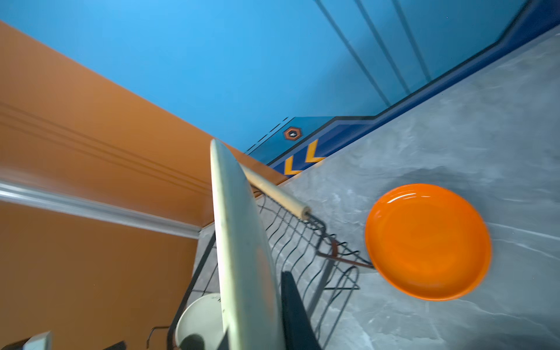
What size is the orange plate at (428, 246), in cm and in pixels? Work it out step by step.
Actual span ≈ 14.8 cm
Opposite edges: (403, 291), (453, 192)
Span in pixels = √((453 - 403)² + (291 - 192)²) = 111 px
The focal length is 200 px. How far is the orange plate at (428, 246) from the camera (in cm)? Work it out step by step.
Distance = focal length · actual span / span in pixels = 200 · 14.8 / 111 = 26.7 cm
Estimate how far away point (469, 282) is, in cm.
23.5
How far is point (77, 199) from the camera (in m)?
0.707
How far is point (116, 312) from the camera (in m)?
0.687
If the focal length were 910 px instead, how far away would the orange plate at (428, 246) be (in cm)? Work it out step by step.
Distance = focal length · actual span / span in pixels = 910 · 14.8 / 111 = 121.3 cm
